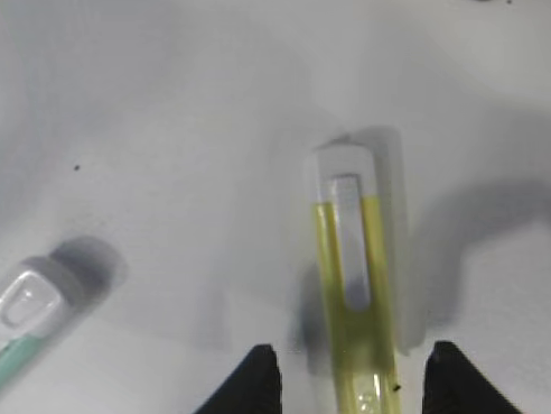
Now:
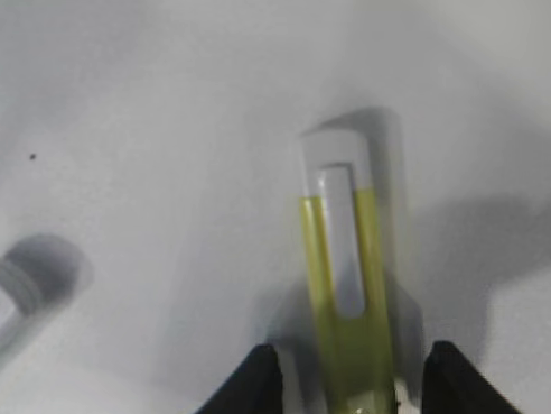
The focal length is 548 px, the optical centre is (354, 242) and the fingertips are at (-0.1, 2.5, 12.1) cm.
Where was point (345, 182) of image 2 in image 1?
[354, 190]
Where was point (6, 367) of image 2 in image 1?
[47, 355]
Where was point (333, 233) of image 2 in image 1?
[342, 234]
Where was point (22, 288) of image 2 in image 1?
[67, 282]
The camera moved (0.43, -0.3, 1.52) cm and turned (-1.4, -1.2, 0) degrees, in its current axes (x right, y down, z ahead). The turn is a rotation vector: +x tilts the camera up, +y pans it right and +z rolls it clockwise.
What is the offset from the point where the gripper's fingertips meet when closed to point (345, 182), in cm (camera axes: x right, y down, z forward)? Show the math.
Same point in image 1: (354, 190)
Lens distortion: small
Corrected for the turn = (354, 190) rotated by (1.4, 1.2, 0) degrees = (365, 176)
Disparity in x = 365 − 345 = 20 px
Pixels from centre = 365 − 354 = 11 px
Depth = (focal length × move right − pixels from centre × move ahead) ÷ disparity = (548 × 0.43 − 11 × 1.52) ÷ 20 = (235.64 − 16.72) ÷ 20 = 218.92 ÷ 20 = 10.9 cm
Right of the camera = (x − centre x) × depth ÷ focal length = (345 − 354) × 10.9 ÷ 548 = -0.2 cm
Down from the camera = (y − centre y) × depth ÷ focal length = (182 − 242) × 10.9 ÷ 548 = -1.2 cm
Offset = (right, down, depth) − fingertips = (-0.2, -1.2, 10.9) − (-0.1, 2.5, 12.1) = (-0.1, -3.7, -1.2) cm
Would the fingertips close on that exact spot? no
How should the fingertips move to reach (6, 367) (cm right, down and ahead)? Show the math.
Same point in image 1: (47, 355)
Lens distortion: small
Corrected for the turn = (47, 355) rotated by (1.4, 1.2, 0) degrees = (63, 340)
Disparity in x = 63 − 6 = 57 px
Pixels from centre = 63 − 354 = -291 px
Depth = (focal length × move right − pixels from centre × move ahead) ÷ disparity = (548 × 0.43 − (-291) × 1.52) ÷ 57 = (235.64 − (-442.32)) ÷ 57 = 677.96 ÷ 57 = 11.9 cm
Right of the camera = (x − centre x) × depth ÷ focal length = (6 − 354) × 11.9 ÷ 548 = -7.6 cm
Down from the camera = (y − centre y) × depth ÷ focal length = (367 − 242) × 11.9 ÷ 548 = 2.7 cm
Offset = (right, down, depth) − fingertips = (-7.6, 2.7, 11.9) − (-0.1, 2.5, 12.1) = (-7.5, 0.2, -0.2) cm
Would the fingertips close on that exact spot? no
